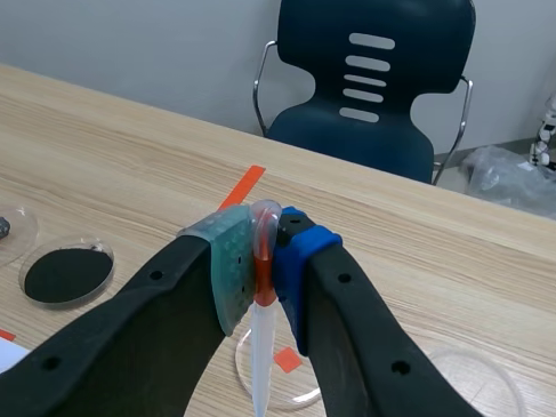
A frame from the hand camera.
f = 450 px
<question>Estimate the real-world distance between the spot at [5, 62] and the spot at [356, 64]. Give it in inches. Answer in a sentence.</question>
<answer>The actual distance between the spot at [5, 62] and the spot at [356, 64] is close to 32 in.</answer>
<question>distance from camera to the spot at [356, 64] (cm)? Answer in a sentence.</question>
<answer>The depth of the spot at [356, 64] is 109 cm.</answer>
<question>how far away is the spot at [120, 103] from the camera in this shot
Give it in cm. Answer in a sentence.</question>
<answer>The spot at [120, 103] lies at roughly 69 cm from the camera.</answer>
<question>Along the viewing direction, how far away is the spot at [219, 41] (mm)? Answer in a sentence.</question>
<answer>In camera coordinates, the spot at [219, 41] has a depth of 1133 mm.</answer>
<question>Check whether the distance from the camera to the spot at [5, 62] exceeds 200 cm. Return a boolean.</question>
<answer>false</answer>
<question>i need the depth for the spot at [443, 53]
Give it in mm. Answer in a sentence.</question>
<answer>The spot at [443, 53] sits 965 mm from the camera.</answer>
